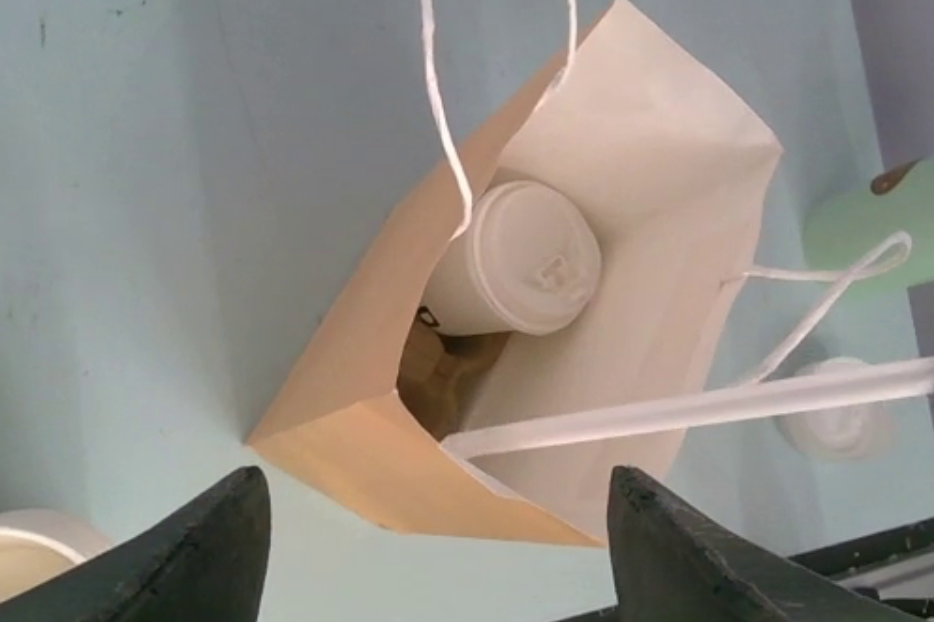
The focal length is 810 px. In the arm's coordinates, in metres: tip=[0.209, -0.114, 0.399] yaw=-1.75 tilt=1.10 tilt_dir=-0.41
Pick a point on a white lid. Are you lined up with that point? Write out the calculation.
White lid: pixel (532, 243)
Where the gripper would land if it went straight down: (177, 515)
Gap right in the image ≈ 0.171 m
Gap up in the image ≈ 0.155 m
Image right, in the arm's axes = (cos(yaw), sin(yaw)) = (cos(-1.75), sin(-1.75)) = (-0.178, -0.984)
Image up, in the arm's axes = (-sin(yaw), cos(yaw)) = (0.984, -0.178)
Move = gap right × image right + gap up × image up = 0.171 × (-0.178, -0.984) + 0.155 × (0.984, -0.178) = (0.122, -0.196) m
New position = tip + move = (0.209, -0.114) + (0.122, -0.196) = (0.331, -0.310) m
Distance to move = √(0.122² + (-0.196)²) = 0.231 m
Lined up (within 0.02 m)? 0.231 ≥ 0.02, so no
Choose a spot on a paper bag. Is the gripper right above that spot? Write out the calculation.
Paper bag: pixel (643, 139)
Where the gripper would land if it went straight down: (177, 515)
Gap right in the image ≈ 0.193 m
Gap up in the image ≈ 0.189 m
Image right, in the arm's axes = (cos(yaw), sin(yaw)) = (cos(-1.75), sin(-1.75)) = (-0.178, -0.984)
Image up, in the arm's axes = (-sin(yaw), cos(yaw)) = (0.984, -0.178)
Move = gap right × image right + gap up × image up = 0.193 × (-0.178, -0.984) + 0.189 × (0.984, -0.178) = (0.152, -0.224) m
New position = tip + move = (0.209, -0.114) + (0.152, -0.224) = (0.361, -0.338) m
Distance to move = √(0.152² + (-0.224)²) = 0.271 m
Lined up (within 0.02 m)? 0.271 ≥ 0.02, so no
